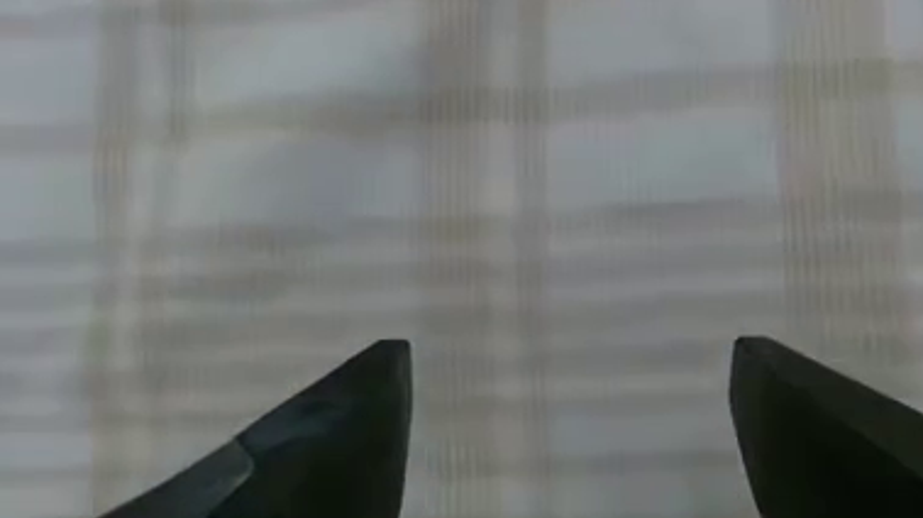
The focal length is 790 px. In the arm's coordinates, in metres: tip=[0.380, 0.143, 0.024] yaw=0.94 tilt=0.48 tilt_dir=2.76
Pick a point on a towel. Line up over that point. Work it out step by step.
Towel: at (528, 106)
Where the gripper would land: (586, 377)
Gap right in the image ~ -0.010 m
Gap up in the image ~ 0.048 m
Image right, in the arm's axes = (cos(yaw), sin(yaw)) = (cos(0.94), sin(0.94)) = (0.590, 0.808)
Image up, in the arm's axes = (-sin(yaw), cos(yaw)) = (-0.808, 0.590)
Move = gap right * image right + gap up * image up = -0.010 * (0.590, 0.808) + 0.048 * (-0.808, 0.590) = (-0.045, 0.020) m
Target = tip + move = (0.380, 0.143) + (-0.045, 0.020) = (0.335, 0.163) m
Distance to move = sqrt((-0.045)**2 + 0.020**2) = 0.049 m
Already lined up (within 0.02 m)? 0.049 >= 0.02, so no
